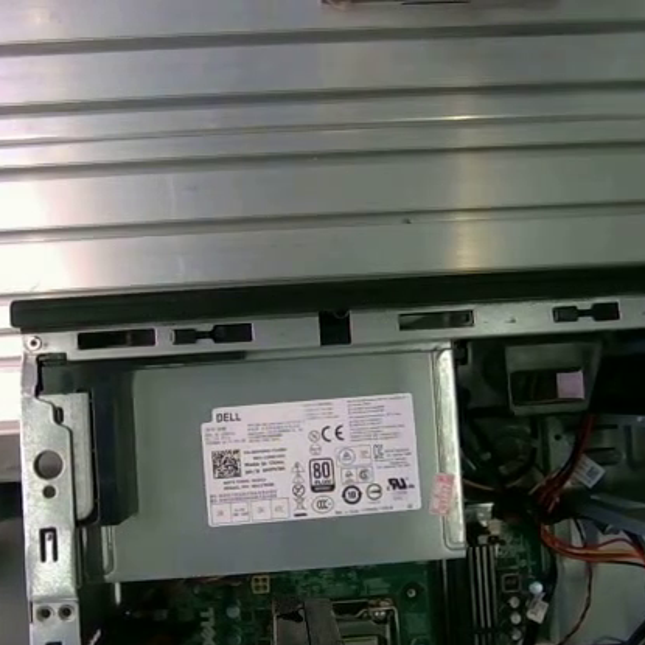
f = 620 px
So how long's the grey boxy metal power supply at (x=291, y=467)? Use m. 0.114
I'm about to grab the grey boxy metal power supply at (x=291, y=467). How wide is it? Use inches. 2.9
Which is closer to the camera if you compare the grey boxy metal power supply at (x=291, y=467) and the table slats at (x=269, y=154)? grey boxy metal power supply
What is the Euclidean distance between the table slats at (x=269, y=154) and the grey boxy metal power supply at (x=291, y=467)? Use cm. 24.0
